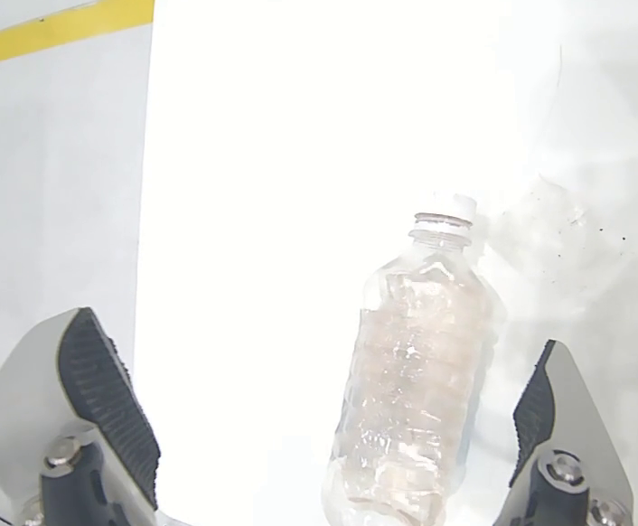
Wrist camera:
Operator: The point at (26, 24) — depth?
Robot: 135.1 cm from the camera.
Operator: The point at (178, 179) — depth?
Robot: 33.0 cm from the camera.
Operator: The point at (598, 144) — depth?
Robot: 23.0 cm from the camera.
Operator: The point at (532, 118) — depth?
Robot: 24.4 cm from the camera.
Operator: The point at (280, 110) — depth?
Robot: 30.2 cm from the camera.
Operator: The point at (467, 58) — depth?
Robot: 26.0 cm from the camera.
